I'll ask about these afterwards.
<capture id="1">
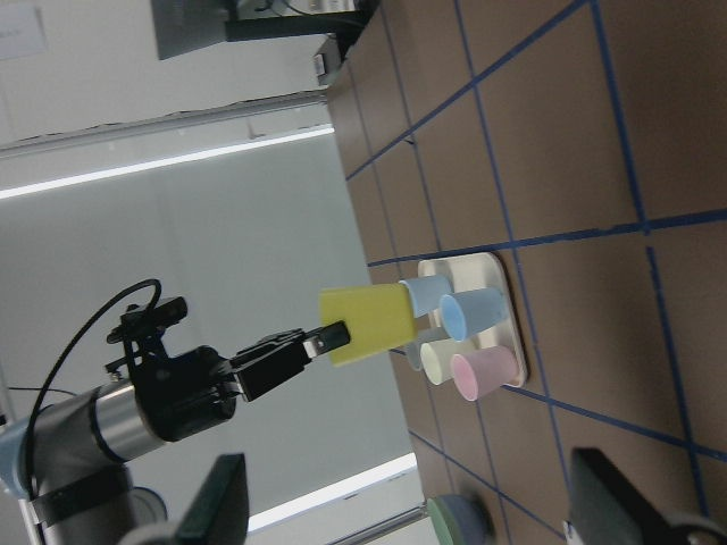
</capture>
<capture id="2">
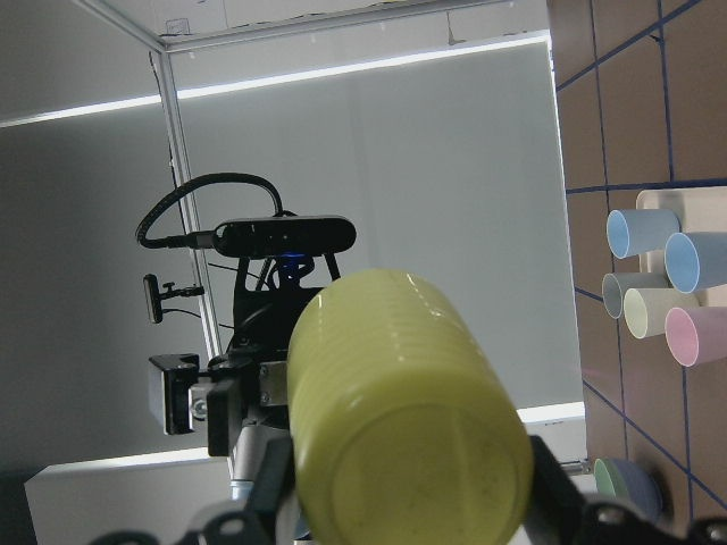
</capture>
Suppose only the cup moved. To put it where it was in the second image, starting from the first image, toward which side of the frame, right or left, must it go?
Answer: Right.
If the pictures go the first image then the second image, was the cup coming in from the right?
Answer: No.
